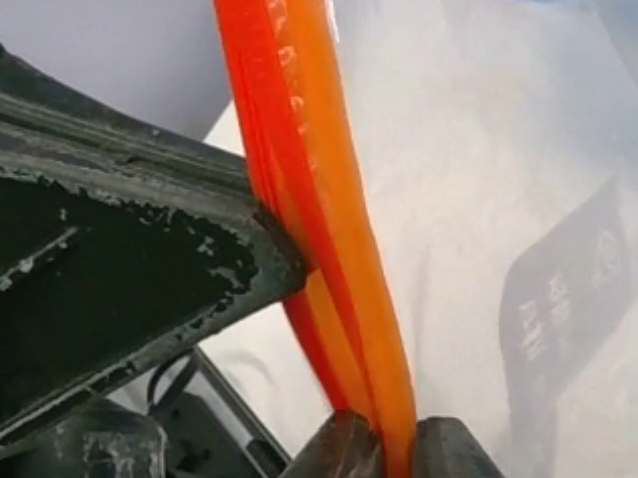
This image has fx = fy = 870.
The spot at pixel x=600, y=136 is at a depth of 42.0 centimetres.
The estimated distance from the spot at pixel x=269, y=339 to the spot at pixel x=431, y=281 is 11.2 centimetres.
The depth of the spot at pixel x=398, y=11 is 54.9 centimetres.
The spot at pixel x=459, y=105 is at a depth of 48.8 centimetres.
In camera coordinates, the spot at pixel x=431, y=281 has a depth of 45.5 centimetres.
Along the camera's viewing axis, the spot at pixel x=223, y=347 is 53.9 centimetres out.
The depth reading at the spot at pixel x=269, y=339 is 51.5 centimetres.
